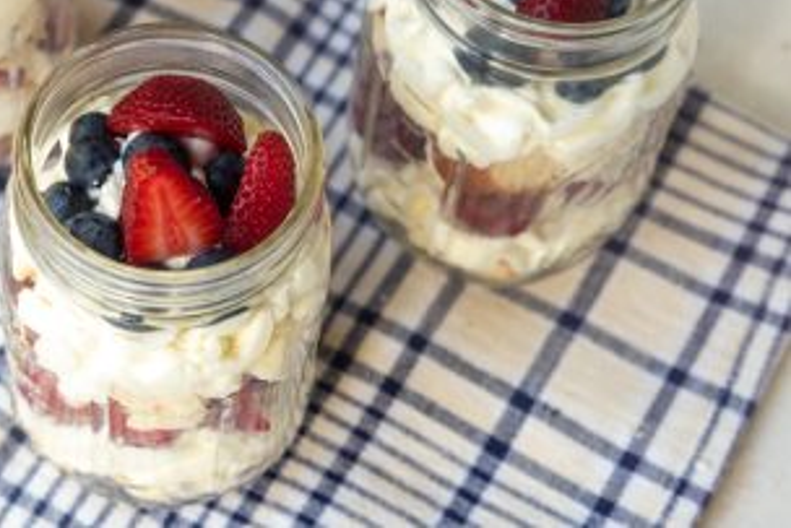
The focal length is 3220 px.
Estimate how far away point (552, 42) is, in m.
0.77
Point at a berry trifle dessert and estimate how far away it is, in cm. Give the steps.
Pixel: (165, 266)
Opposite edges: (154, 500), (175, 27)
Size in the image = sqrt((175 - 154)^2 + (500 - 27)^2) = 473 px
Real size: about 11.2 cm
Distance from the camera = focal length * real size / size in the image = 3220 * 11.2 / 473 = 76.2 cm
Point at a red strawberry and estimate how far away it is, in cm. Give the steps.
Pixel: (180, 113)
Opposite edges: (118, 102), (243, 123)
Size in the image = sqrt((243 - 118)^2 + (123 - 102)^2) = 127 px
Real size: about 3.0 cm
Distance from the camera = focal length * real size / size in the image = 3220 * 3.0 / 127 = 76.1 cm
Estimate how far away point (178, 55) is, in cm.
78.5
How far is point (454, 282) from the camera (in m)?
0.85
